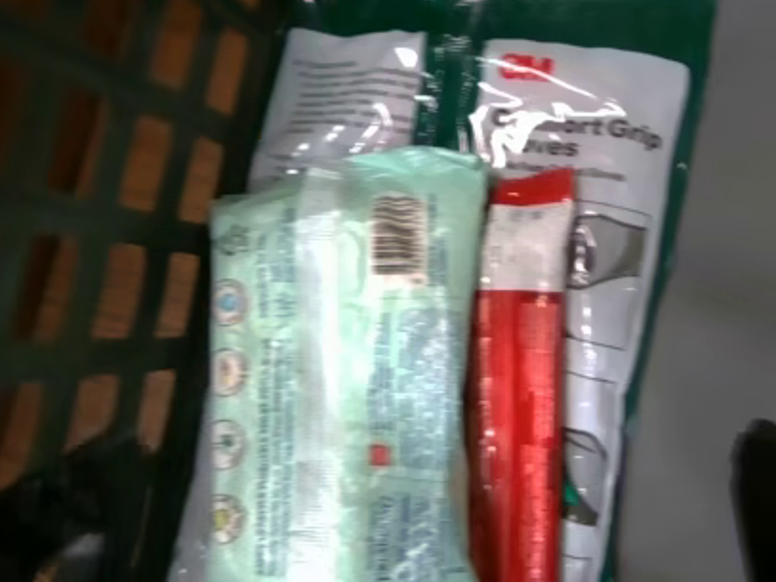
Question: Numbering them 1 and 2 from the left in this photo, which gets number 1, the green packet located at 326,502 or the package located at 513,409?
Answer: the green packet

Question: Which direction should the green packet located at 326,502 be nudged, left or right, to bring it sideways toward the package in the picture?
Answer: right

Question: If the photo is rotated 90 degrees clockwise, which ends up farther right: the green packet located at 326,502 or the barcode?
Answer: the barcode

